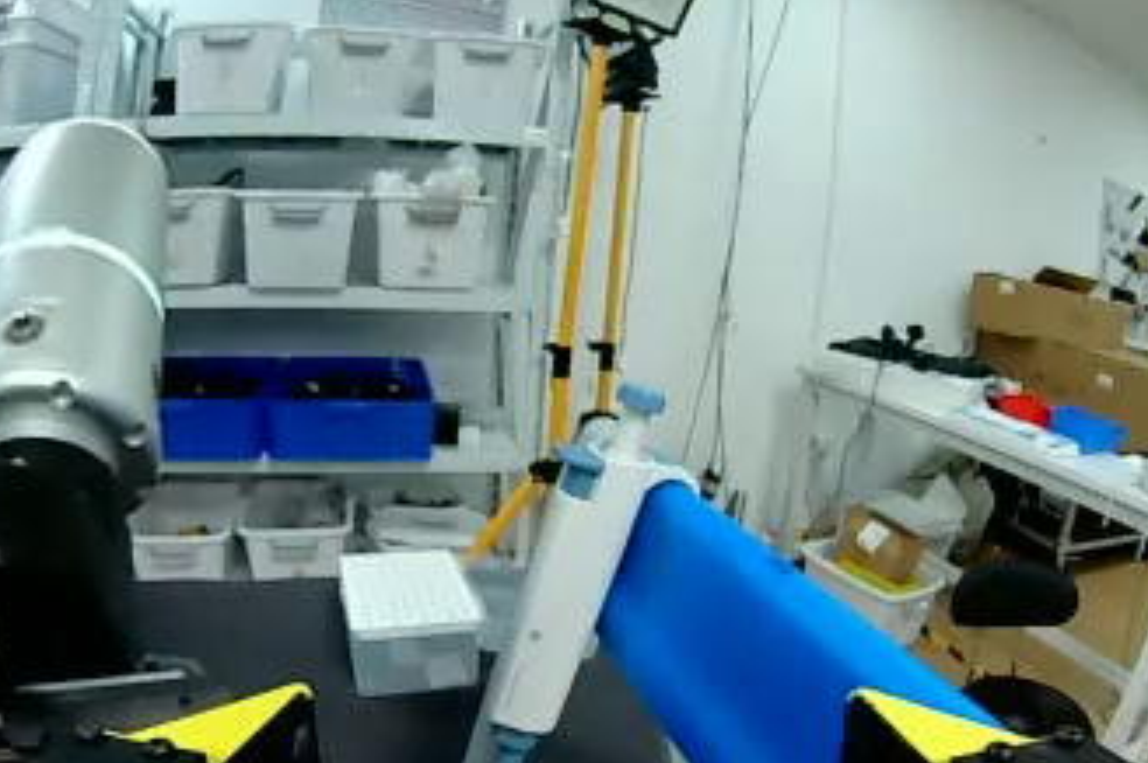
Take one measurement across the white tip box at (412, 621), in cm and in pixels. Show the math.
Physical size ~ 11.1 cm
Opposite edges: (345, 627), (489, 616)
Size in pixels = sqrt((489 - 345)**2 + (627 - 616)**2) = 144 px
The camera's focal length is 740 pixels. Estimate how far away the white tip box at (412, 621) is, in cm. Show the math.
Depth = focal length * physical size / size in pixels = 740 * 11.1 / 144 = 57.0 cm
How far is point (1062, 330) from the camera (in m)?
2.79
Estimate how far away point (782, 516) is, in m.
2.91
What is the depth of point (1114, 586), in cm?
259.4
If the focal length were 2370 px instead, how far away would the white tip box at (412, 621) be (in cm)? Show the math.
Depth = focal length * physical size / size in pixels = 2370 * 11.1 / 144 = 182.7 cm
